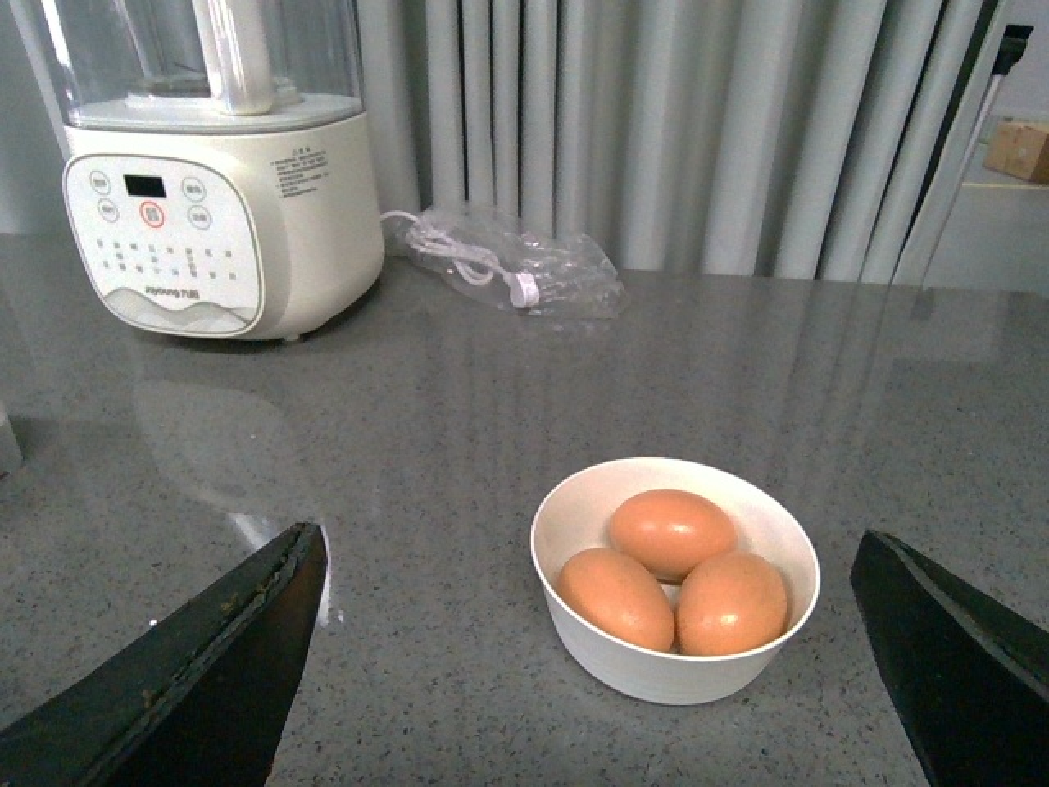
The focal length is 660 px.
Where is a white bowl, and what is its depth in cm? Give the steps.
Location: (569, 523)
Edge pixels: (565, 480), (766, 663)
Apparent size = √((766 - 565)² + (663 - 480)²) = 272 px
Real size ≈ 11.3 cm
Distance = focal length · real size / apparent size = 660 · 11.3 / 272 = 27.4 cm
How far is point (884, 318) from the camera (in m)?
0.593
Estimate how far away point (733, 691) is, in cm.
25.7
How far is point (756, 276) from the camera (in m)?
0.721
